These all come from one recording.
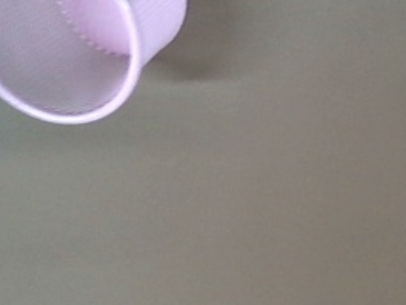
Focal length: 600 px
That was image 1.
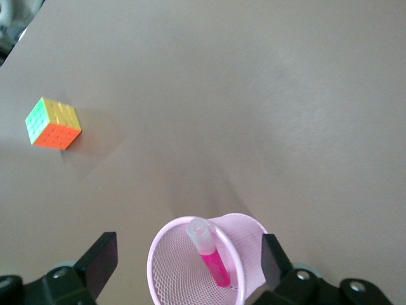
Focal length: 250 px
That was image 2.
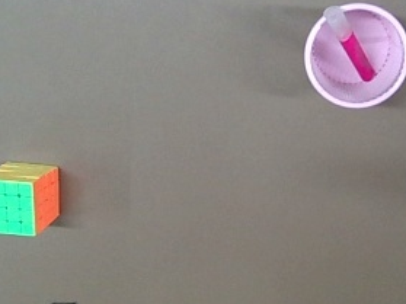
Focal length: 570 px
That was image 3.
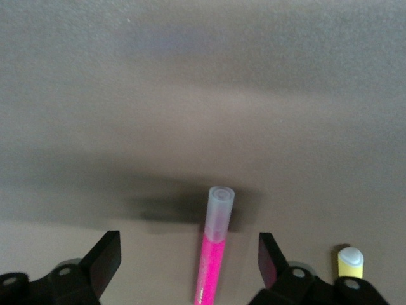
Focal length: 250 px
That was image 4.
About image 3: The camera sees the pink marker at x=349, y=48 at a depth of 48.5 cm.
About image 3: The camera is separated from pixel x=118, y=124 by 62.4 cm.
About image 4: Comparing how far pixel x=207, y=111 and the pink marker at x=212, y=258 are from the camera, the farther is the pink marker at x=212, y=258.
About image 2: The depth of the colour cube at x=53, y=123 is 40.1 cm.
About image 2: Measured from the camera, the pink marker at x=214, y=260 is 21.1 cm away.
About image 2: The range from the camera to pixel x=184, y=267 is 24.8 cm.
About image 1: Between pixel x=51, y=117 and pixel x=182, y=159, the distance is 12.2 cm.
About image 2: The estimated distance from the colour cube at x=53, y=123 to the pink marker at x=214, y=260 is 34.9 cm.
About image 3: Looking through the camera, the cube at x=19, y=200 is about 60.4 cm away.
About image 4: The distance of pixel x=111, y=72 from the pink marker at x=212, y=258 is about 13.2 cm.
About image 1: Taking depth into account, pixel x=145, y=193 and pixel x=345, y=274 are 16.3 cm apart.
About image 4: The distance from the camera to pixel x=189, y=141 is 13.6 cm.
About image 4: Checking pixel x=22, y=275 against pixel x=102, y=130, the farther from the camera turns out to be pixel x=102, y=130.
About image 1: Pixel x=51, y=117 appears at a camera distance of 33.1 cm.
